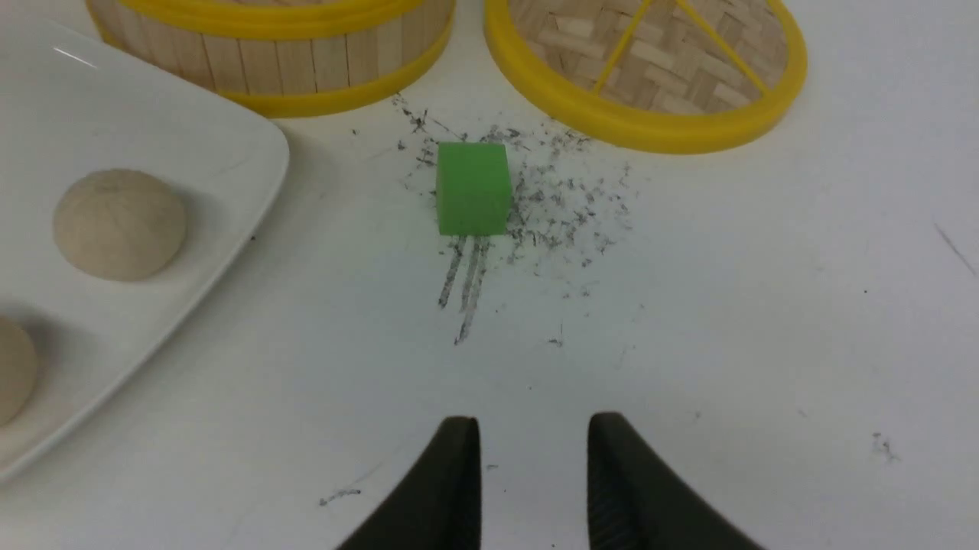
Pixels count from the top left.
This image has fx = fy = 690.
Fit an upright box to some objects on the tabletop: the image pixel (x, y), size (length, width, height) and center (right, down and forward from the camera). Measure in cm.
1. green block: [473, 189]; [3.6, 3.4, 3.5]; [-0.9, -4.2, 36.0] cm

